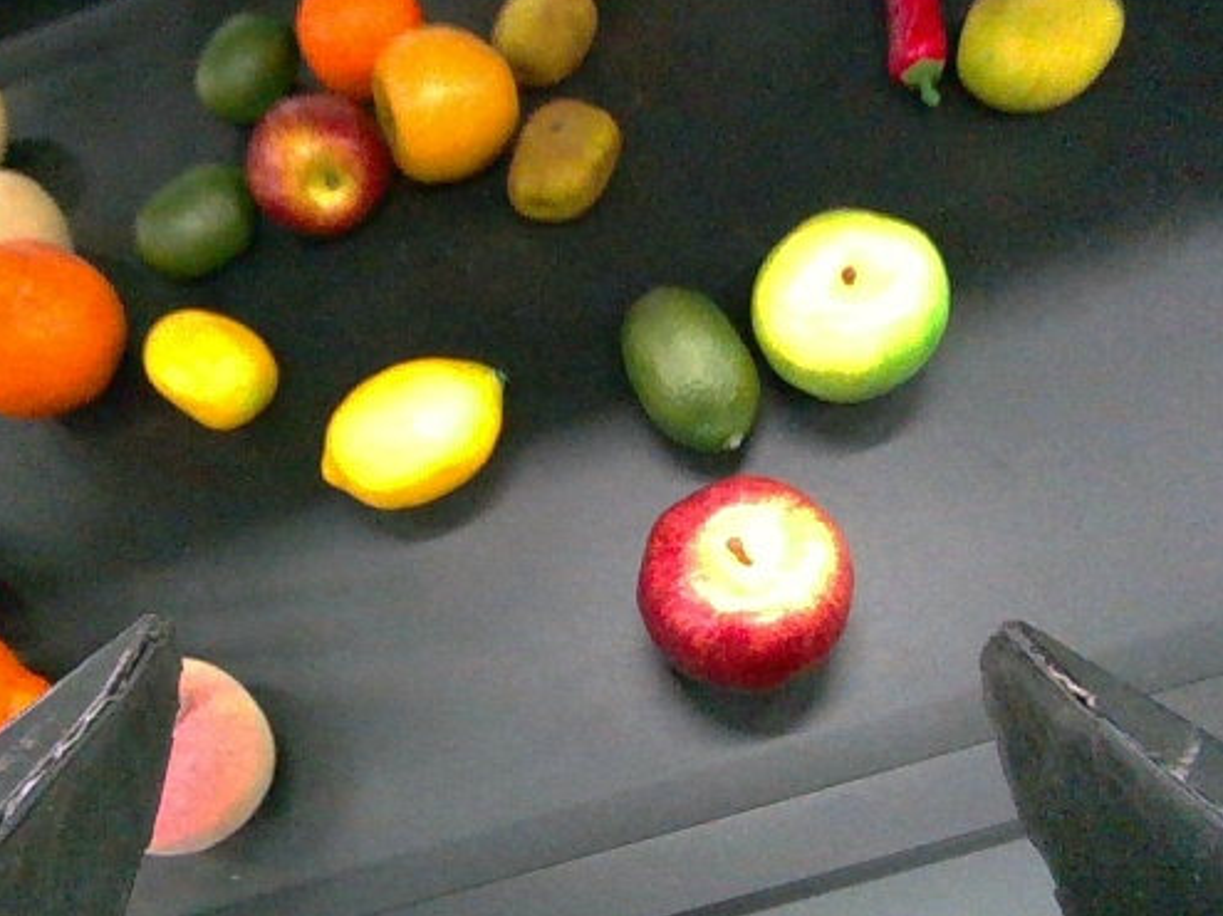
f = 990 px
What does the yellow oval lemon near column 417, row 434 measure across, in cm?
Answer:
about 8 centimetres
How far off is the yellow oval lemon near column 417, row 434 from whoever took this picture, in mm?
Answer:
about 449 millimetres
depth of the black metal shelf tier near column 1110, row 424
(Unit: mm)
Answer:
about 432 millimetres
